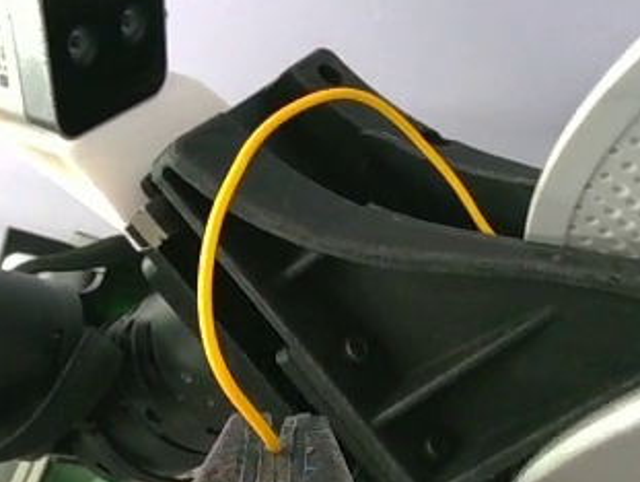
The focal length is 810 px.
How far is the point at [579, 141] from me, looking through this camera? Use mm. Roughly 141 mm from the viewpoint.
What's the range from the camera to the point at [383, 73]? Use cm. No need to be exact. Looks like 67 cm.
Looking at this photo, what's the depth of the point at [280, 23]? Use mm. Estimated at 656 mm.
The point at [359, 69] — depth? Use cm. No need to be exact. About 67 cm.
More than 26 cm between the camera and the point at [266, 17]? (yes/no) yes
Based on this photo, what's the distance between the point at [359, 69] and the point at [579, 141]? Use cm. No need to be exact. My estimate is 54 cm.
